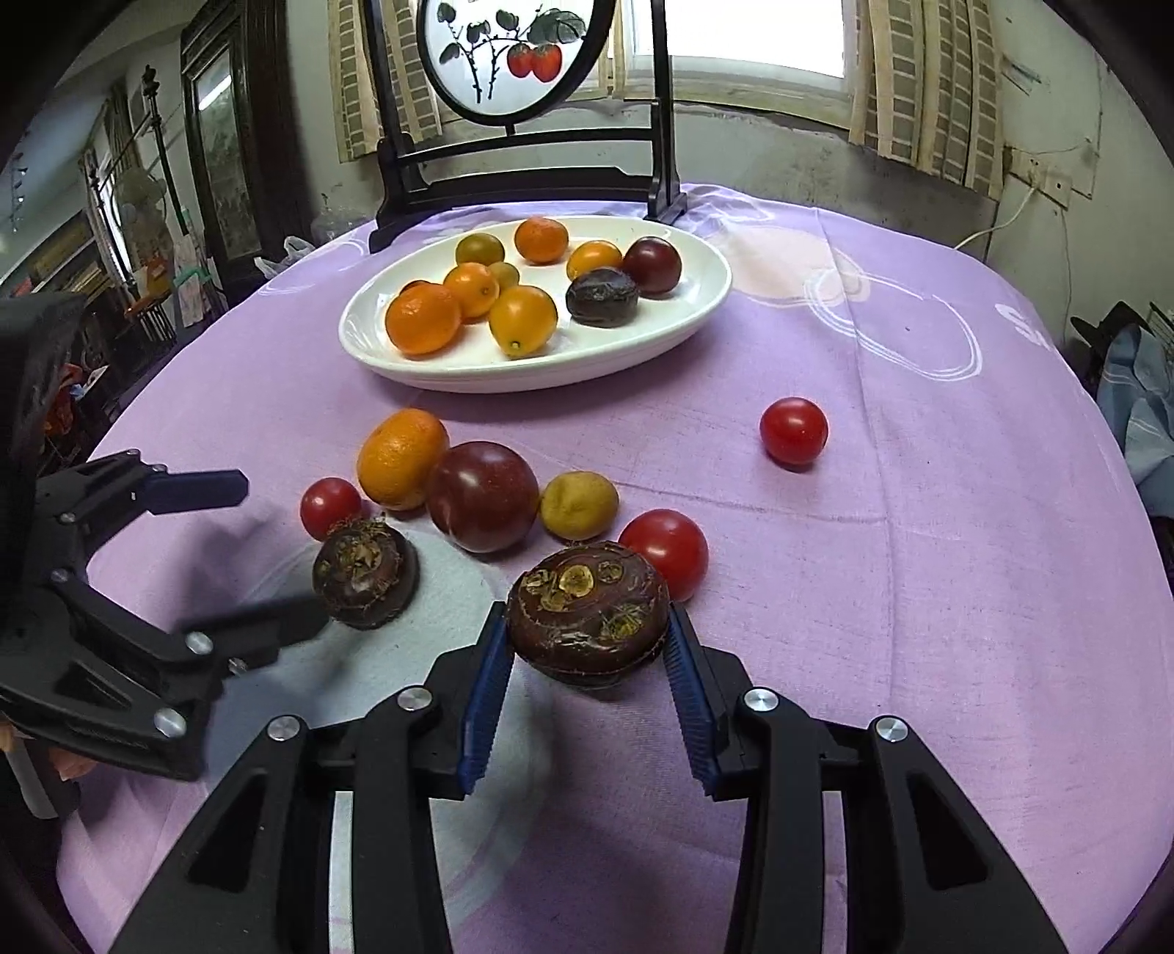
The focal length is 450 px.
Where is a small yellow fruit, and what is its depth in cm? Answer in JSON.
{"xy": [580, 501], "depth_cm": 15.6}
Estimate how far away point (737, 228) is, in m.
0.357
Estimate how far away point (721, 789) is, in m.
0.063
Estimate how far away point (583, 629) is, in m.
0.104
